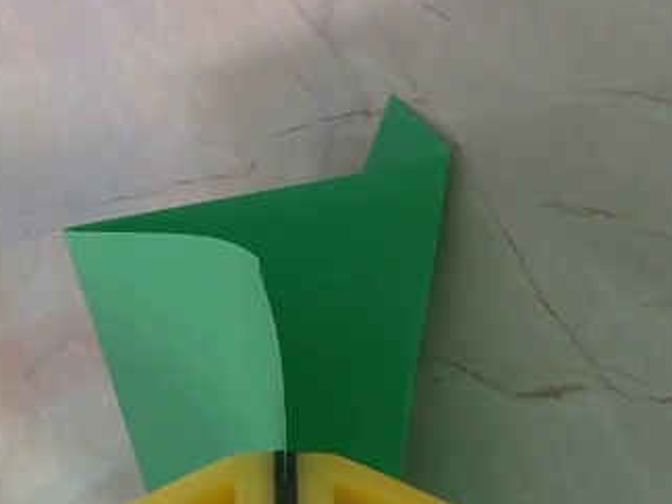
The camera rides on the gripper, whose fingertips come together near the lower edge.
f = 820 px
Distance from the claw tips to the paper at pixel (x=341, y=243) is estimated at 38 mm.
